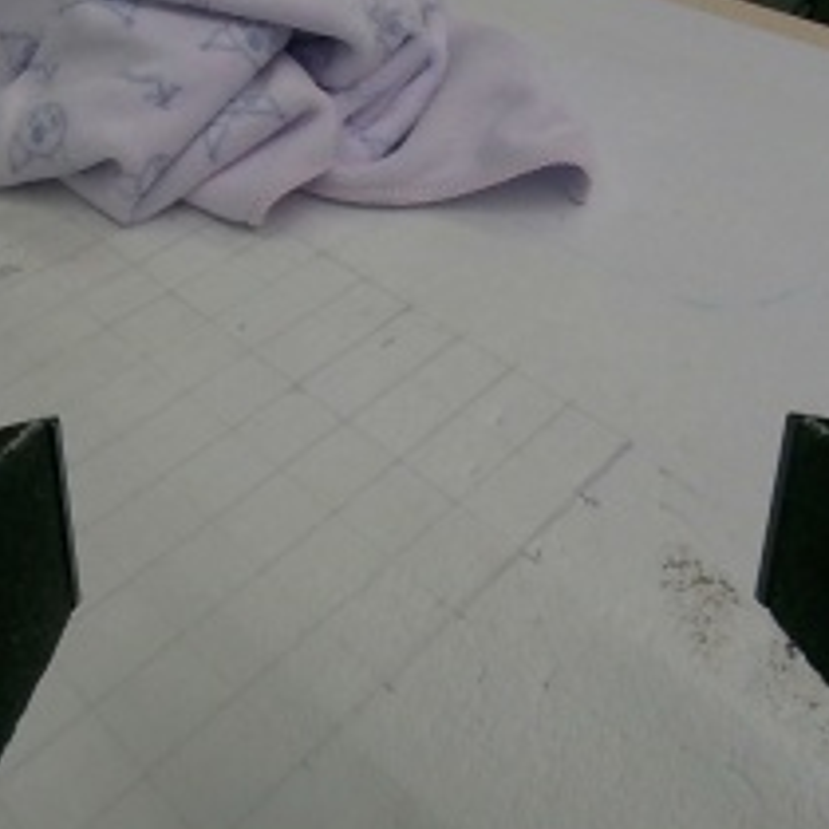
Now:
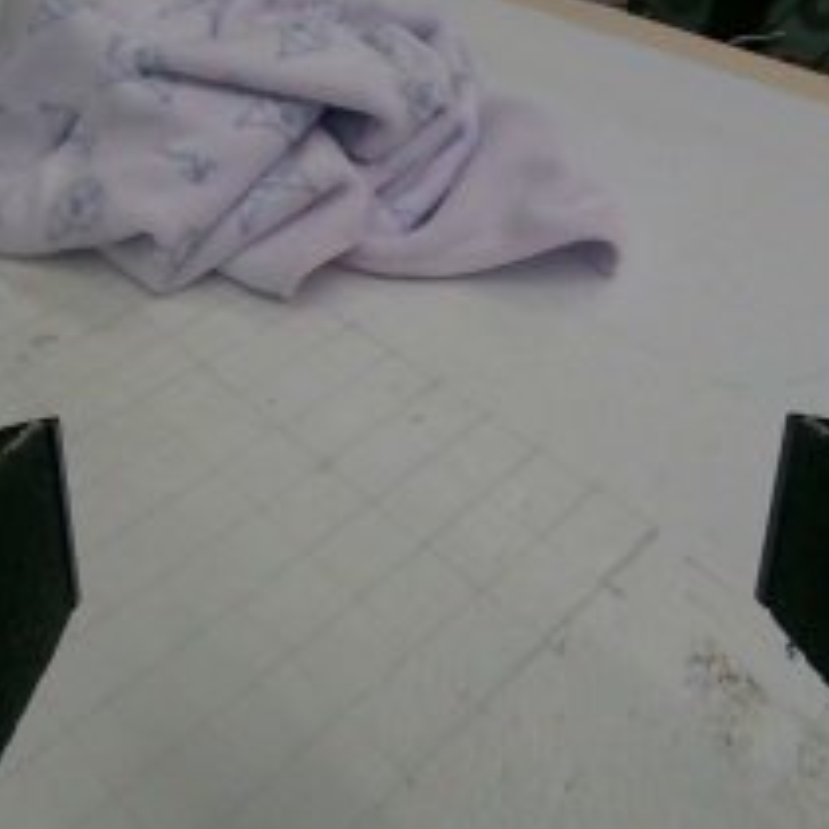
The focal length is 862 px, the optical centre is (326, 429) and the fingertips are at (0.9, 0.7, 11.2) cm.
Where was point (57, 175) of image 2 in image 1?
[18, 103]
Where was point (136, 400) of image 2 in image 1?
[104, 327]
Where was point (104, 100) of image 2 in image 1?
[65, 25]
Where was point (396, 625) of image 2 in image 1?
[372, 537]
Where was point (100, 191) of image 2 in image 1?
[63, 117]
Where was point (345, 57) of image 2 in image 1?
out of view
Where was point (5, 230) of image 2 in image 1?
out of view
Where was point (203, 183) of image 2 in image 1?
[169, 108]
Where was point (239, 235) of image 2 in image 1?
[206, 162]
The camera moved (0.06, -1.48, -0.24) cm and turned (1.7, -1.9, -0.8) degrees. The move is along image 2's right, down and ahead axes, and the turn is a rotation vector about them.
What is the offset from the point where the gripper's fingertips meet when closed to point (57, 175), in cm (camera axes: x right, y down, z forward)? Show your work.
Match in image 1: (18, 103)
Lens distortion: small
Corrected for the turn = (18, 103) rotated by (-1.7, 1.9, 0.8) degrees = (57, 131)
Disparity in y = 131 - 175 = -44 px
Pixels from centre = 131 - 429 = -298 px
Depth = (focal length * move down - pixels from centre * move ahead) / disparity = (862 * (-1.48) - (-298) * (-0.24)) / (-44) = (-1275.76 - 71.52) / (-44) = -1347.28 / (-44) = 30.6 cm
Right of the camera = (x - centre x) * depth / focal length = (57 - 326) * 30.6 / 862 = -9.5 cm
Down from the camera = (y - centre y) * depth / focal length = (175 - 429) * 30.6 / 862 = -9.0 cm
From the fingertips = (right, down, depth) - fingertips = (-9.5, -9.0, 30.6) - (0.9, 0.7, 11.2) = (-10.4, -9.7, 19.4) cm
Between the fingers? no
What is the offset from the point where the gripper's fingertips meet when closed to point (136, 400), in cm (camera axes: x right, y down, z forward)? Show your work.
Match in image 1: (104, 327)
Lens distortion: small
Corrected for the turn = (104, 327) rotated by (-1.7, 1.9, 0.8) degrees = (136, 351)
Disparity in y = 351 - 400 = -49 px
Pixels from centre = 351 - 429 = -78 px
Depth = (focal length * move down - pixels from centre * move ahead) / disparity = (862 * (-1.48) - (-78) * (-0.24)) / (-49) = (-1275.76 - 18.72) / (-49) = -1294.48 / (-49) = 26.4 cm
Right of the camera = (x - centre x) * depth / focal length = (136 - 326) * 26.4 / 862 = -5.8 cm
Down from the camera = (y - centre y) * depth / focal length = (400 - 429) * 26.4 / 862 = -0.9 cm
From the fingertips = (right, down, depth) - fingertips = (-5.8, -0.9, 26.4) - (0.9, 0.7, 11.2) = (-6.7, -1.6, 15.2) cm
Between the fingers? no
